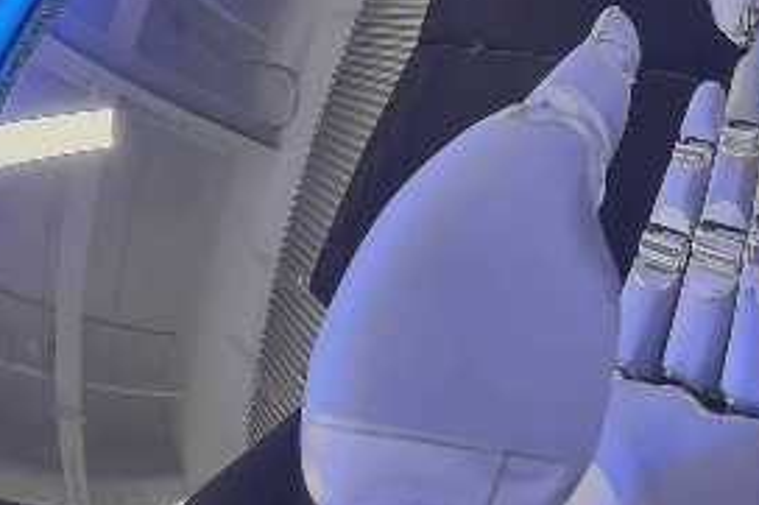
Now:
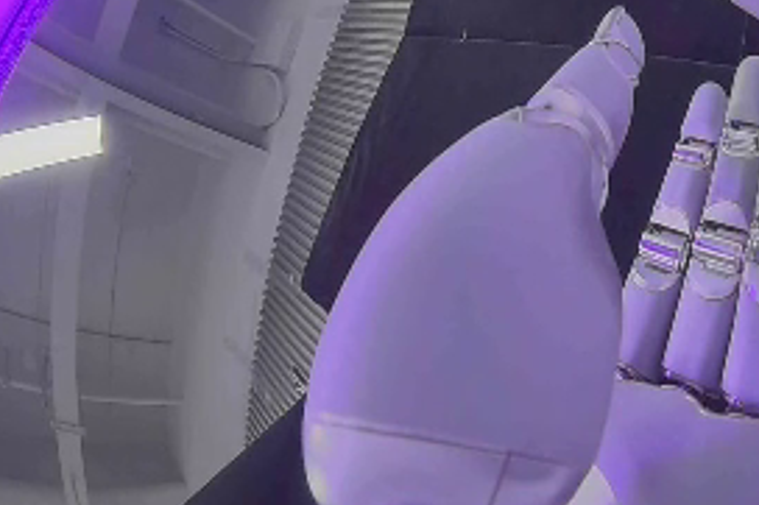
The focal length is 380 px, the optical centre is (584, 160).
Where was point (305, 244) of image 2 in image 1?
[314, 245]
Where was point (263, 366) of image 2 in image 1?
[268, 365]
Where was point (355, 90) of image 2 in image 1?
[368, 95]
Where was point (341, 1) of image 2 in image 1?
[356, 5]
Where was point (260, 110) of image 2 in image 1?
[273, 109]
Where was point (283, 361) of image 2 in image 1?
[288, 360]
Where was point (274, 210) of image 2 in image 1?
[284, 210]
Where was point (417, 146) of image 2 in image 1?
[428, 154]
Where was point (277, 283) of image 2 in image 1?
[285, 282]
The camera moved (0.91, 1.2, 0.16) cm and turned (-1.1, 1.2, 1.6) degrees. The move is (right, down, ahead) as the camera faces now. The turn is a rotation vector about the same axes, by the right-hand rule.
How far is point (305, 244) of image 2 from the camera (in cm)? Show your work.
Same point in image 1: (314, 245)
Lens distortion: too large to triangulate
Depth: about 116.3 cm
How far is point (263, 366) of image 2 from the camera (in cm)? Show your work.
Same point in image 1: (268, 365)
Lens distortion: too large to triangulate
Depth: about 109.5 cm
